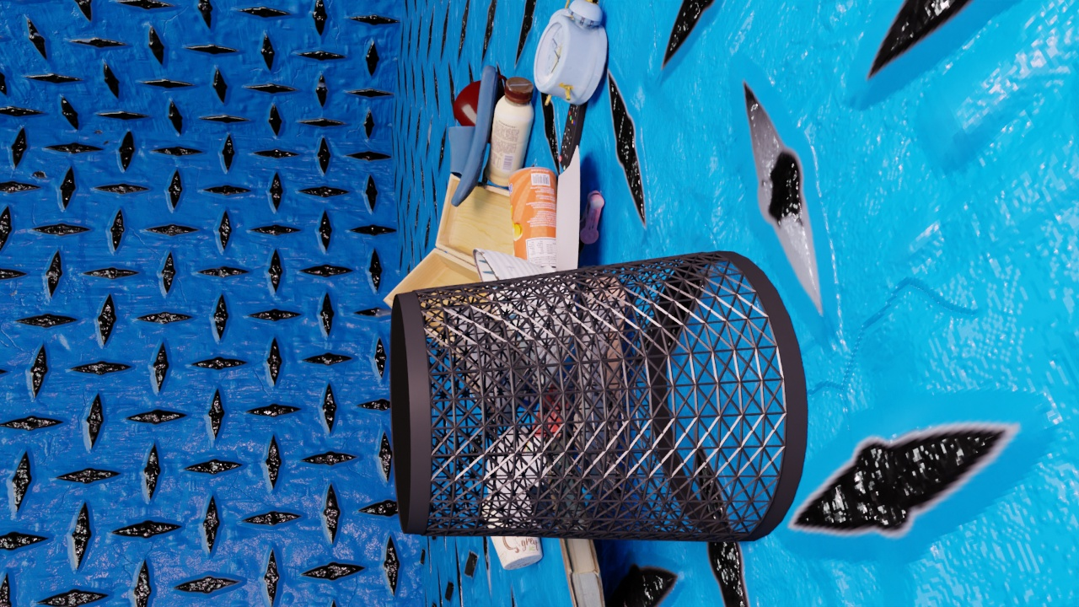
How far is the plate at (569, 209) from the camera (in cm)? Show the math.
Opposite edges: (575, 148), (571, 269)
Real size ≈ 13.5 cm
Apparent size = √((575 − 571)² + (269 − 148)²) = 121 px
Focal length ≈ 770 px
Distance = focal length × real size ÷ apparent size = 770 × 13.5 ÷ 121 = 85.9 cm
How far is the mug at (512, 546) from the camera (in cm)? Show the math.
Opposite edges: (495, 497), (523, 567)
Real size ≈ 11.1 cm
Apparent size = √((523 − 495)² + (567 − 497)²) = 75 px
Distance = focal length × real size ÷ apparent size = 770 × 11.1 ÷ 75 = 114.0 cm
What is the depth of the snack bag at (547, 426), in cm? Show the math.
Opposite edges: (549, 380), (538, 484)
Real size ≈ 12.7 cm
Apparent size = √((549 − 538)² + (484 − 380)²) = 105 px
Distance = focal length × real size ÷ apparent size = 770 × 12.7 ÷ 105 = 93.1 cm
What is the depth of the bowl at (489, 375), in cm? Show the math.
Opposite edges: (467, 304), (506, 429)
Real size ≈ 14.5 cm
Apparent size = √((506 − 467)² + (429 − 304)²) = 131 px
Distance = focal length × real size ÷ apparent size = 770 × 14.5 ÷ 131 = 85.2 cm
